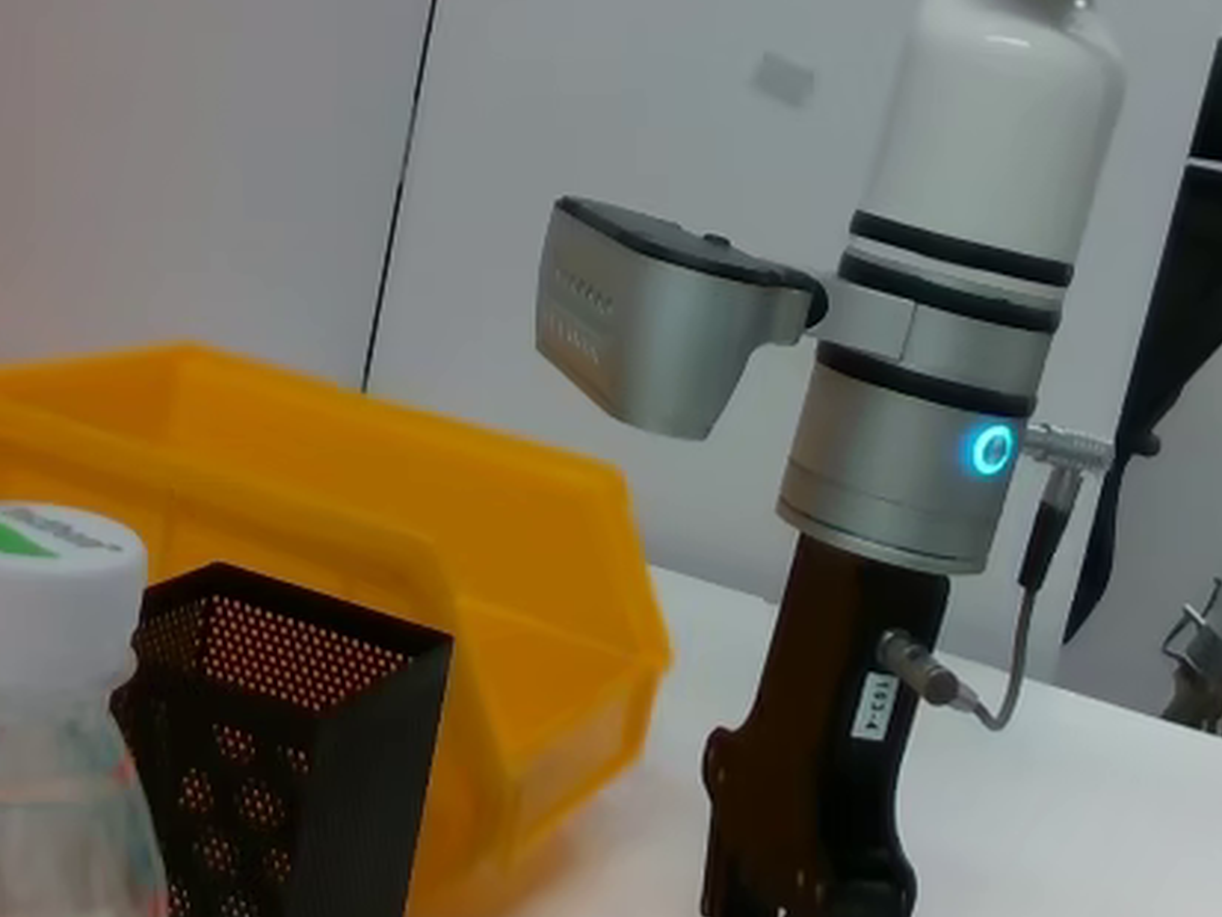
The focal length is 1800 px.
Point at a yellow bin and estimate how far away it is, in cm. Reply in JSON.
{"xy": [492, 539], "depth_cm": 63.0}
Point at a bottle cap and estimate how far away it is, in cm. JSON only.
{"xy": [19, 587], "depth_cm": 24.0}
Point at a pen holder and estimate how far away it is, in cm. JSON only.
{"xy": [270, 726], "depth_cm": 38.9}
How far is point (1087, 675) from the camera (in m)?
2.62
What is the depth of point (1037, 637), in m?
0.92
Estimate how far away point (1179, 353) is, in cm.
223.7
